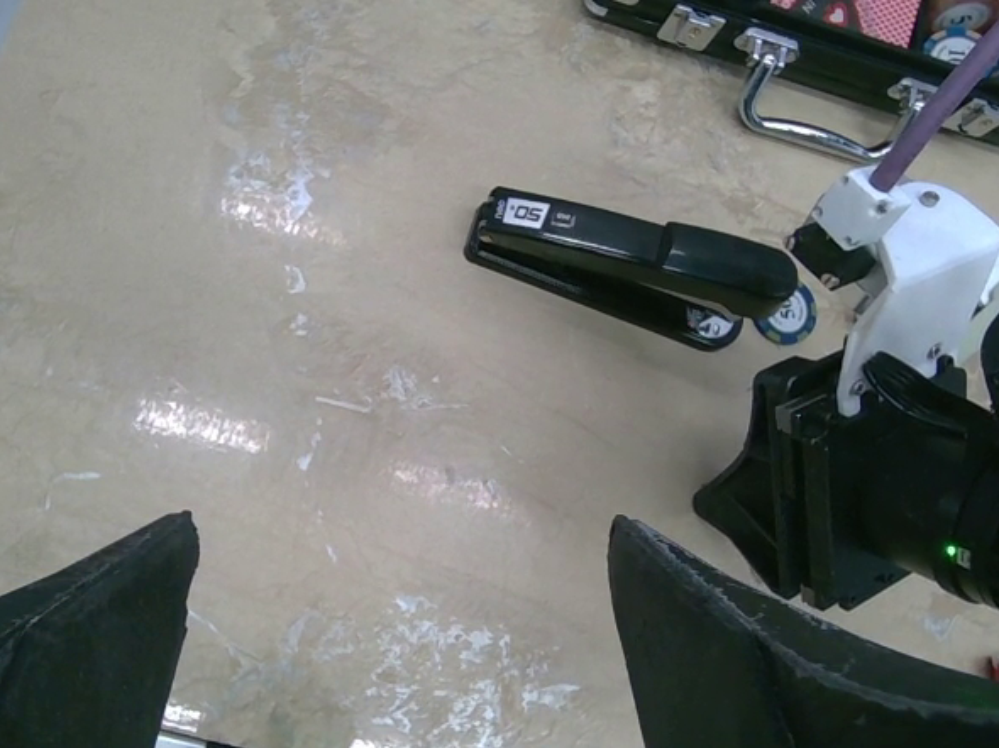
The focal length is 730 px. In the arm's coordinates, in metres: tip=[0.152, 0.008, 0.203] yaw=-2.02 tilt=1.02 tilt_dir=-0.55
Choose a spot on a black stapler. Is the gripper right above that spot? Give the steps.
Black stapler: pixel (627, 264)
Spot straight below the gripper: (348, 534)
Gap right in the picture ≈ 0.118 m
Gap up in the picture ≈ 0.120 m
Picture right, in the arm's axes = (cos(yaw), sin(yaw)) = (cos(-2.02), sin(-2.02)) = (-0.434, -0.901)
Picture up, in the arm's axes = (-sin(yaw), cos(yaw)) = (0.901, -0.434)
Move = gap right × picture right + gap up × picture up = 0.118 × (-0.434, -0.901) + 0.120 × (0.901, -0.434) = (0.057, -0.158) m
New position = tip + move = (0.152, 0.008) + (0.057, -0.158) = (0.209, -0.150) m
Length of the move = √(0.057² + (-0.158)²) = 0.168 m
Lined up (within 0.02 m)? 0.168 ≥ 0.02, so no
